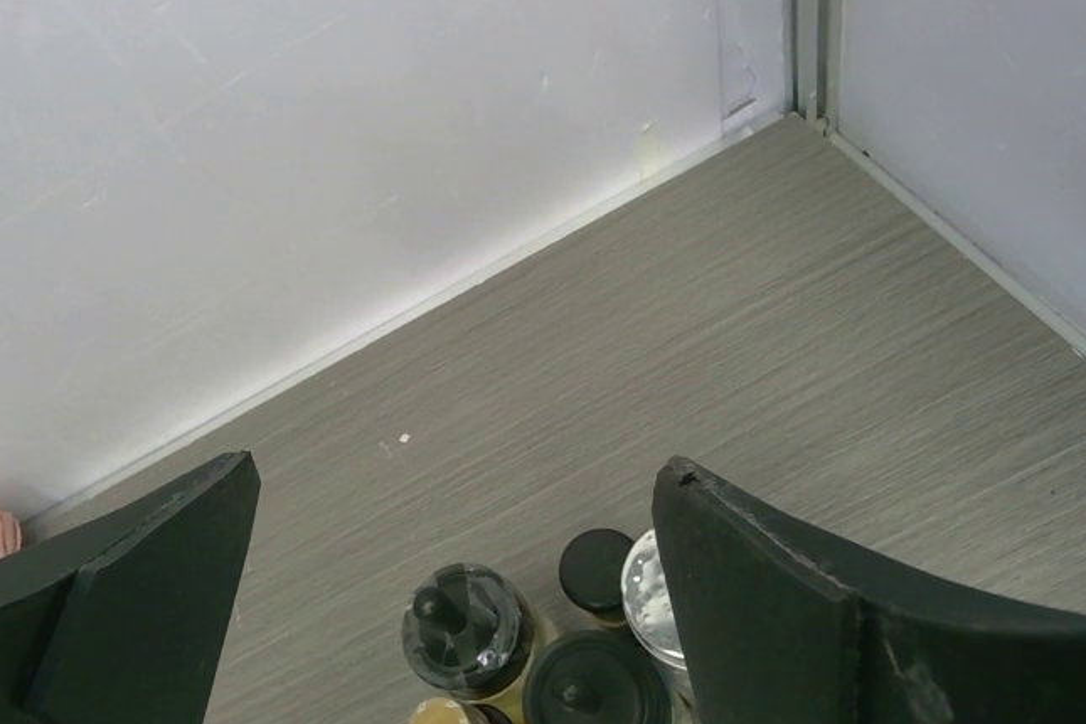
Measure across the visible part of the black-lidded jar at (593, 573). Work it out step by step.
True size ≈ 4.0 cm
Opposite edges: (590, 613), (598, 529)
Size in the image = √((598 − 590)² + (613 − 529)²) = 84 px
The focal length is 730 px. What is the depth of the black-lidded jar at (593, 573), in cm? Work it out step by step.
Depth = focal length × true size / size in the image = 730 × 4.0 / 84 = 34.8 cm
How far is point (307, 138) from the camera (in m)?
0.503
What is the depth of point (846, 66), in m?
0.547
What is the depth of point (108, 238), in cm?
51.1
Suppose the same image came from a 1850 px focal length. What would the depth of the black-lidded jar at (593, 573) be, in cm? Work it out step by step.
Depth = focal length × true size / size in the image = 1850 × 4.0 / 84 = 88.1 cm
